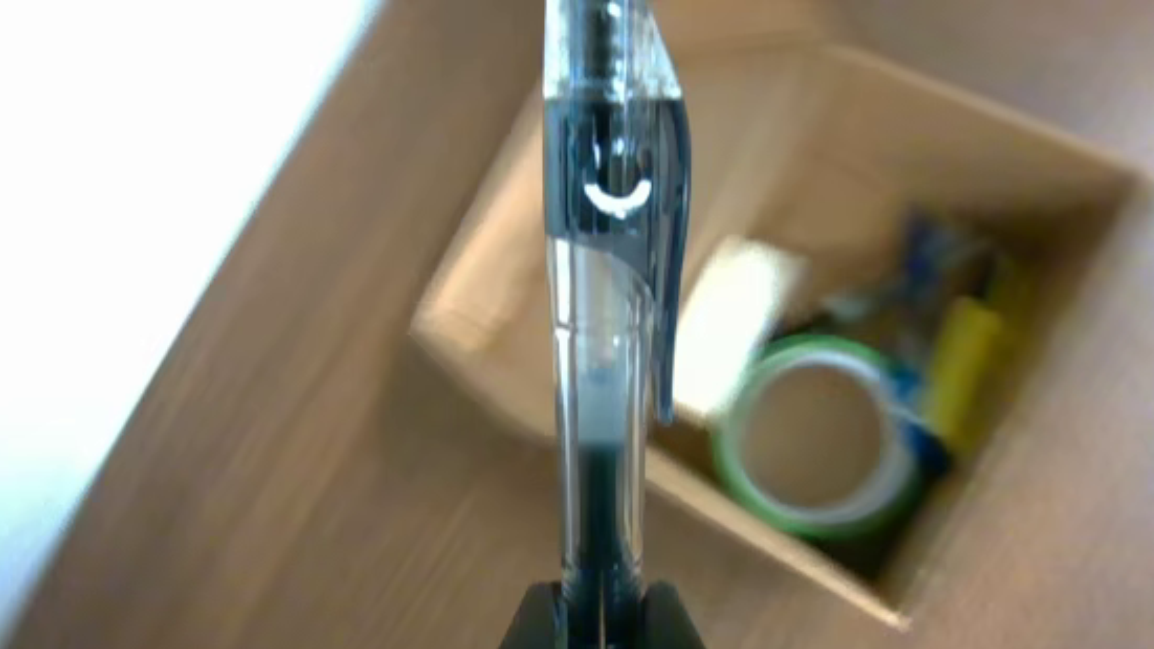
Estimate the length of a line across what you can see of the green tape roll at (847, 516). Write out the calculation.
True size: about 9.3 cm
Edges: (777, 343), (840, 539)
Size in the image = sqrt((840 - 777)^2 + (539 - 343)^2) = 206 px
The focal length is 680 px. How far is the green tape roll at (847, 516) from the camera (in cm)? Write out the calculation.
Depth = focal length * true size / size in the image = 680 * 9.3 / 206 = 30.7 cm
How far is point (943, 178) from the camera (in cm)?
32.9
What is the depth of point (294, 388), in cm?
42.2
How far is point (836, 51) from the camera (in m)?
0.373
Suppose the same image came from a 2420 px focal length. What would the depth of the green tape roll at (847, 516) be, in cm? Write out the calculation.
Depth = focal length * true size / size in the image = 2420 * 9.3 / 206 = 109.3 cm
